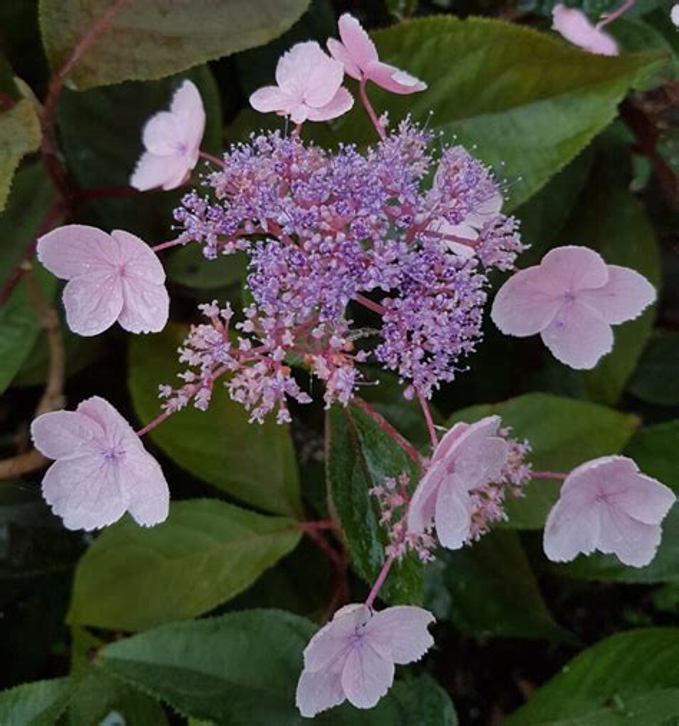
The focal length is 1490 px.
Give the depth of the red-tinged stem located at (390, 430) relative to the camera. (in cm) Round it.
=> Approximately 29 centimetres.
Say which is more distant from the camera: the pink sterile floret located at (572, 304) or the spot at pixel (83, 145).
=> The spot at pixel (83, 145).
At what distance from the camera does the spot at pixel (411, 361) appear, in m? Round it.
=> Roughly 0.28 metres.
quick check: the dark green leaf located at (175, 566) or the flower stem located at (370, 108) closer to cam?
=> The flower stem sits closer.
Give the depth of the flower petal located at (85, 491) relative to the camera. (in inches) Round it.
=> 11 inches, roughly.
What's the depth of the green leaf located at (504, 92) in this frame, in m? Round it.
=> It's about 0.33 metres away.
